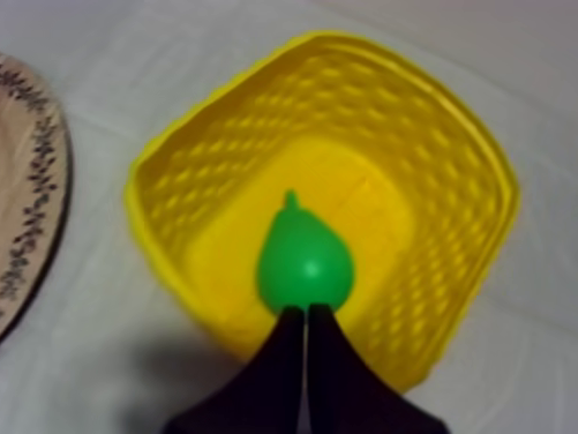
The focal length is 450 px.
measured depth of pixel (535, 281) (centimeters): 35
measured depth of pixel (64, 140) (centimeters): 30
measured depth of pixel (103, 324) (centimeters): 27
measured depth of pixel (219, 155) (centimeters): 29
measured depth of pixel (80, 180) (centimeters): 31
